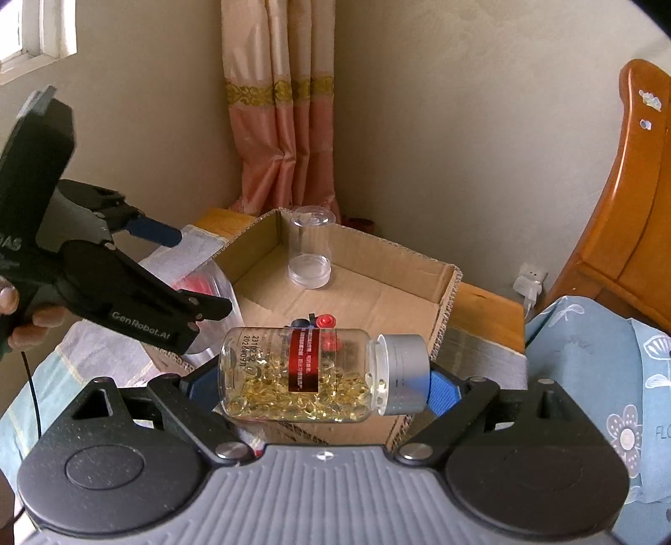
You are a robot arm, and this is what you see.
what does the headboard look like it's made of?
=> It looks like varnished wood.
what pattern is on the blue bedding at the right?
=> flowers and leaves
Which of these is closer to the viewer: the point at (441, 207) or the open cardboard box at (449, 285)? Reply in plain English.
=> Comparing the point at (441, 207) and the open cardboard box at (449, 285), the smaller distance from the camera belongs to the open cardboard box at (449, 285).
Which sits further from the lens, the point at (360, 220) or the point at (271, 45)? Reply in plain English.
=> Of the point at (271, 45) and the point at (360, 220), the one with the larger depth is the point at (360, 220).
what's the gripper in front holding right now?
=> It's holding a clear bottle of yellow capsules on its side.
Which one is deeper in the image, the spot at (105, 356) or the point at (204, 299)? Reply in plain English.
=> Comparing how far the point at (204, 299) and the spot at (105, 356) are from the camera, the farther is the spot at (105, 356).
Depth estimate for the point at (194, 419), please. Reply in plain English.
=> In this image, the depth of the point at (194, 419) is roughly 6.6cm.
